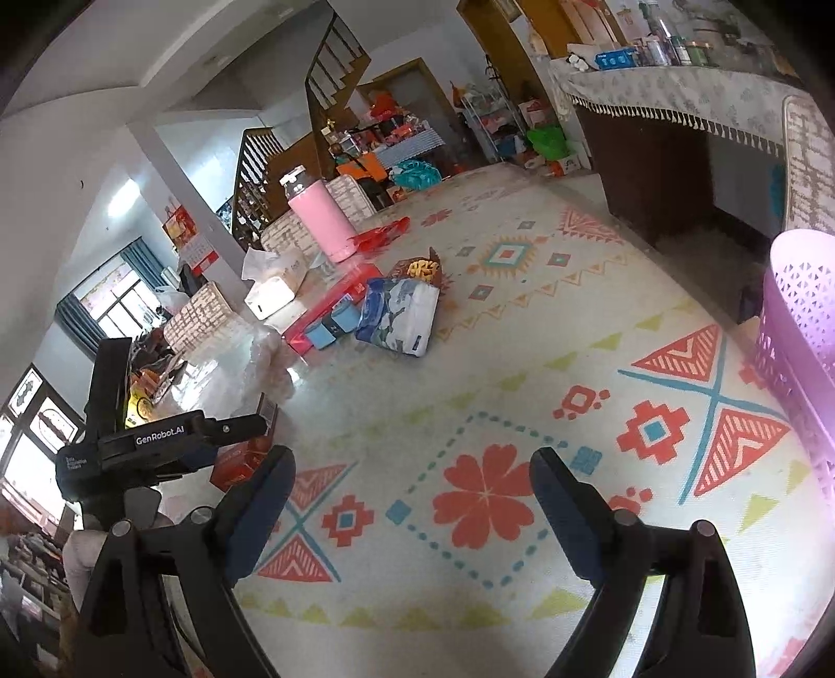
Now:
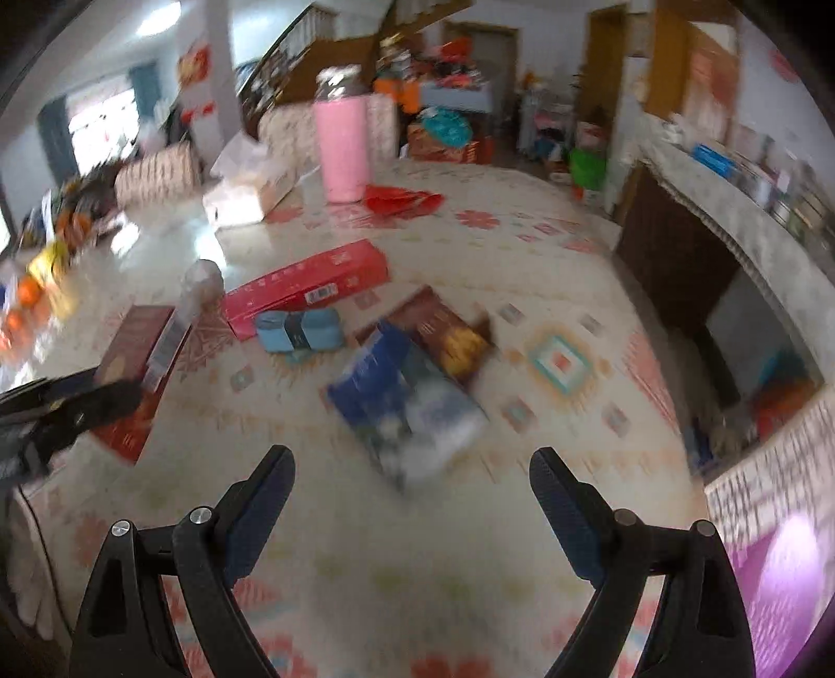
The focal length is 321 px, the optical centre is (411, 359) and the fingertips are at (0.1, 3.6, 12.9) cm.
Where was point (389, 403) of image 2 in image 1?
[381, 310]
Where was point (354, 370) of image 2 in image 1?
[363, 313]
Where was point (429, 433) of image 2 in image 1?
[402, 306]
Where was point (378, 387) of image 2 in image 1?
[374, 309]
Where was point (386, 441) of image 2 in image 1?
[385, 330]
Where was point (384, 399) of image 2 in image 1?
[378, 311]
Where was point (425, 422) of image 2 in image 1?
[398, 303]
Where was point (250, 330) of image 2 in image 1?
[305, 341]
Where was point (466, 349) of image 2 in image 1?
[421, 269]
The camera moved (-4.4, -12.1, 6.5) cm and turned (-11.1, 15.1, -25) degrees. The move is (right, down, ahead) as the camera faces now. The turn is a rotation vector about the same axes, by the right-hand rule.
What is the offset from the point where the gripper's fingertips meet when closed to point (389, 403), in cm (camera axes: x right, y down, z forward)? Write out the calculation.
In image 1: (381, 310)
Lens distortion: small
Without the rotation = (381, 310) rotated by (11.1, -15.1, 25) degrees = (331, 212)
Shift in y = 212 - 403 = -191 px
Pixels from centre = 212 - 359 = -147 px
Depth = (focal length * move down - pixels from centre * move ahead) / shift = (321 * (-12.1) - (-147) * 6.5) / (-191) = (-3884.1 - (-955.5)) / (-191) = -2928.6 / (-191) = 15.3 cm
Right of the camera = (x - centre x) * depth / focal length = (389 - 411) * 15.3 / 321 = -1.0 cm
Down from the camera = (y - centre y) * depth / focal length = (403 - 359) * 15.3 / 321 = 2.1 cm
Offset = (right, down, depth) - fingertips = (-1.0, 2.1, 15.3) - (0.1, 3.6, 12.9) = (-1.1, -1.5, 2.4) cm
Between the fingers? no
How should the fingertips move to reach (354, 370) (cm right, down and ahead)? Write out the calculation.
In image 1: (363, 313)
Lens distortion: small
Without the rotation = (363, 313) rotated by (11.1, -15.1, 25) degrees = (311, 205)
Shift in y = 205 - 370 = -165 px
Pixels from centre = 205 - 359 = -154 px
Depth = (focal length * move down - pixels from centre * move ahead) / shift = (321 * (-12.1) - (-154) * 6.5) / (-165) = (-3884.1 - (-1001)) / (-165) = -2883.1 / (-165) = 17.5 cm
Right of the camera = (x - centre x) * depth / focal length = (354 - 411) * 17.5 / 321 = -3.1 cm
Down from the camera = (y - centre y) * depth / focal length = (370 - 359) * 17.5 / 321 = 0.6 cm
Offset = (right, down, depth) - fingertips = (-3.1, 0.6, 17.5) - (0.1, 3.6, 12.9) = (-3.2, -3.0, 4.6) cm
Between the fingers? no
